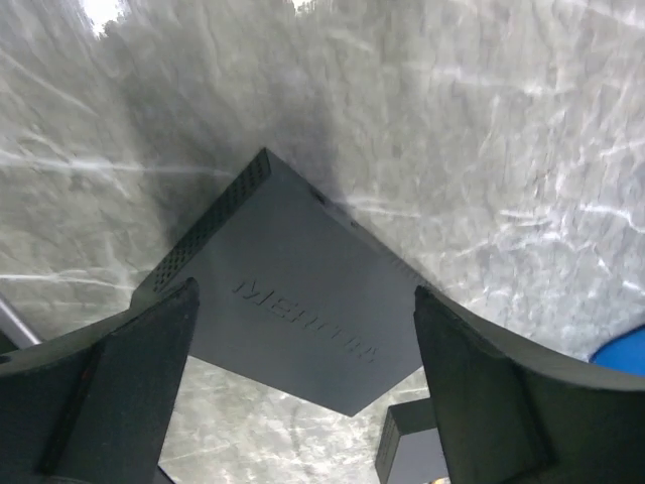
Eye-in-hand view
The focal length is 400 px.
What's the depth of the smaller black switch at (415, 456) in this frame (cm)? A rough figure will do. 32 centimetres.
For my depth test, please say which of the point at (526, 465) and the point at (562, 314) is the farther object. The point at (562, 314).
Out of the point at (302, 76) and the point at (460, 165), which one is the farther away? The point at (460, 165).
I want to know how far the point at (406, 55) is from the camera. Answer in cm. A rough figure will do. 16 centimetres.
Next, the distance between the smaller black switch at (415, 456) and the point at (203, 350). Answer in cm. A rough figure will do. 22 centimetres.
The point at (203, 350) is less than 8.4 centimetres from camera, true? Nope.
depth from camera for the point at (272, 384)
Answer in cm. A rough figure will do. 22 centimetres.
